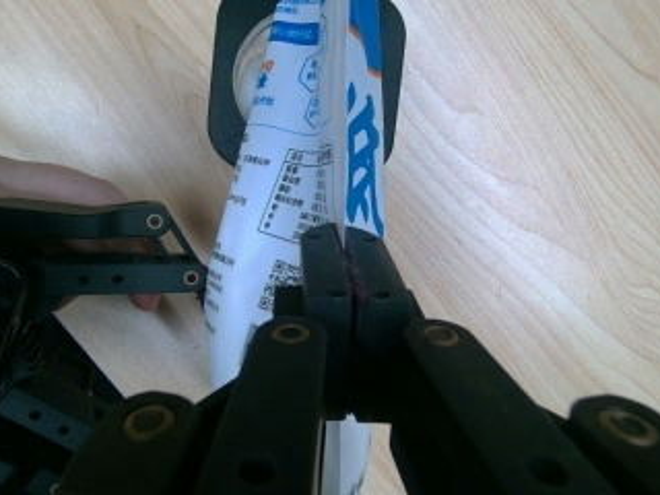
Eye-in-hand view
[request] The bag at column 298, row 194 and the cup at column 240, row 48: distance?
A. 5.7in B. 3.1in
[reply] B. 3.1in
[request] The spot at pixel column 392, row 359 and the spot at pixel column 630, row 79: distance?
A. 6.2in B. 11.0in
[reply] B. 11.0in
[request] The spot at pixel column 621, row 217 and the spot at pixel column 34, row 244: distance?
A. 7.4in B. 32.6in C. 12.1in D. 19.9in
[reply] C. 12.1in
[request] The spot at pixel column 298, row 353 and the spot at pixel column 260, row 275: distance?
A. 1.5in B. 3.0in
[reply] B. 3.0in
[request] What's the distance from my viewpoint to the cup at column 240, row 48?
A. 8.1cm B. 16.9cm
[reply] B. 16.9cm
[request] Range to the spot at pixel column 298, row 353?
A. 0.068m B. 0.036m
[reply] A. 0.068m
